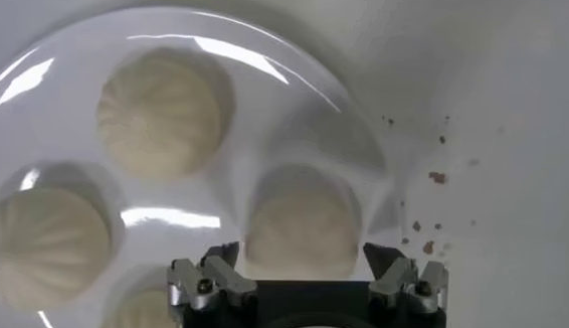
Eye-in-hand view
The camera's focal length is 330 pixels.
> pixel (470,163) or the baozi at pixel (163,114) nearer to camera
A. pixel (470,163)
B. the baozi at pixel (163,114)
B
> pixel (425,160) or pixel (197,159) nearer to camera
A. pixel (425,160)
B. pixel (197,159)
B
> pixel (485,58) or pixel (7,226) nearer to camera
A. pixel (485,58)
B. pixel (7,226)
B
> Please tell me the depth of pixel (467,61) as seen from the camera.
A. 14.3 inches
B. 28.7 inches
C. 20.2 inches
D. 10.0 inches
D
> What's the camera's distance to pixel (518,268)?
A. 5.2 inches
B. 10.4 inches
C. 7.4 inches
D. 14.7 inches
B
